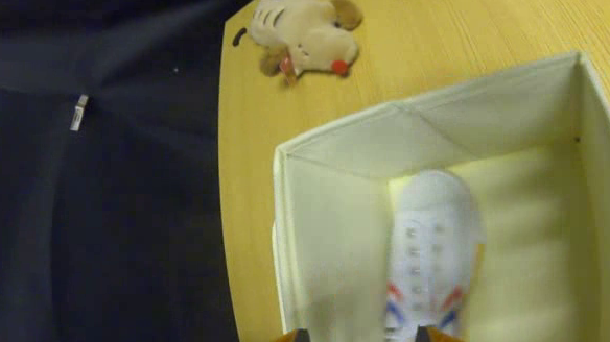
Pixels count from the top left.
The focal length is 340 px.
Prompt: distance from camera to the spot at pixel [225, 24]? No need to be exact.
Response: 741 mm

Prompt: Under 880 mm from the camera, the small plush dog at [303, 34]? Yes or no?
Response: Yes

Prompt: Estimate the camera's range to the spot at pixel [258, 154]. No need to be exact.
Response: 525 mm

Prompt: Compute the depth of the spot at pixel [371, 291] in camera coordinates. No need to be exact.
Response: 267 mm

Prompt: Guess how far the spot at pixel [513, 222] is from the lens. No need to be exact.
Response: 254 mm

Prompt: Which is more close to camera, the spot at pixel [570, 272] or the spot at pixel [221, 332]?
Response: The spot at pixel [570, 272]

